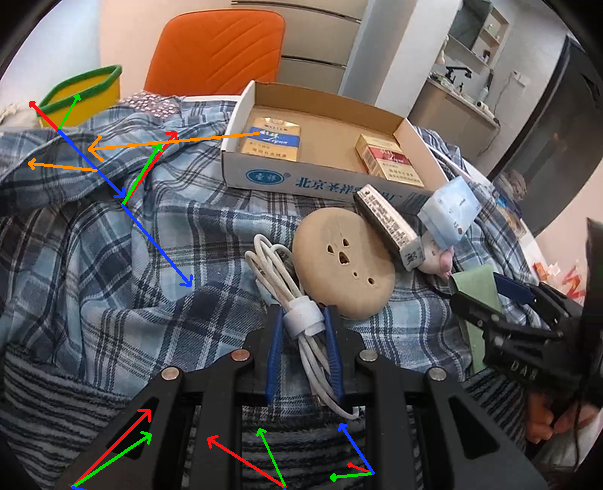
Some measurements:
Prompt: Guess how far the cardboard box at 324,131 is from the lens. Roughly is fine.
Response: About 28 centimeters.

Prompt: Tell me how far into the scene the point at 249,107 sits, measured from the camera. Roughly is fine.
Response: About 26 centimeters.

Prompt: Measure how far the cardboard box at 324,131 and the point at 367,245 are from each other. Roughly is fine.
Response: About 19 centimeters.

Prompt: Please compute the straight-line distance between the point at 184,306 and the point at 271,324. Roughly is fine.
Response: About 6 centimeters.

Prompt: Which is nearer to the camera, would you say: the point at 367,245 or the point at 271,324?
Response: The point at 271,324.

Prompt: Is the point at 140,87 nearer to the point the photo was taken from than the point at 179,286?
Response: Nope.

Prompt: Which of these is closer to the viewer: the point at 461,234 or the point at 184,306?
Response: The point at 184,306.

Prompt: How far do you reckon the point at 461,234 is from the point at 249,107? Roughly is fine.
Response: About 28 centimeters.

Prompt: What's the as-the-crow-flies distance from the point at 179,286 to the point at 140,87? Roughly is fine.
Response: About 163 centimeters.

